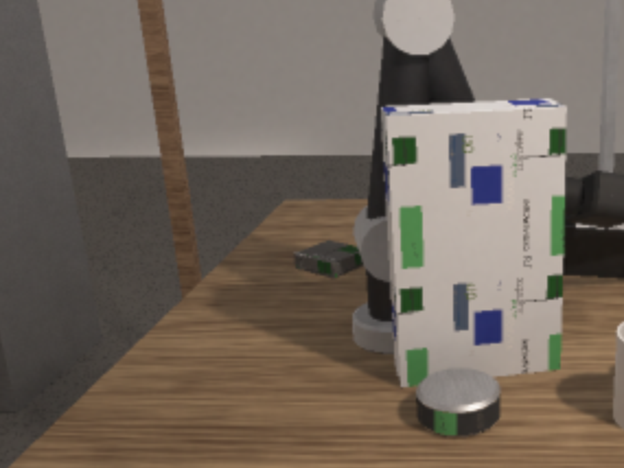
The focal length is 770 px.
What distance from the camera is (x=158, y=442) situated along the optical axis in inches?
31.19

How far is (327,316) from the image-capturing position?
3.425 ft

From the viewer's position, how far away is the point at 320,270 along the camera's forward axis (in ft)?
3.898

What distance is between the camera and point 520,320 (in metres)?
0.815

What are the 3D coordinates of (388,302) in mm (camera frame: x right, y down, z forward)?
(91, 83, 915)

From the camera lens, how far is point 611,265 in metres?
1.067

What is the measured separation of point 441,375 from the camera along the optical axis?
78.4 centimetres

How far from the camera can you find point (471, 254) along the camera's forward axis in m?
0.791

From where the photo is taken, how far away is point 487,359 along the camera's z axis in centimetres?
82.8

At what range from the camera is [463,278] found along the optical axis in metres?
0.799
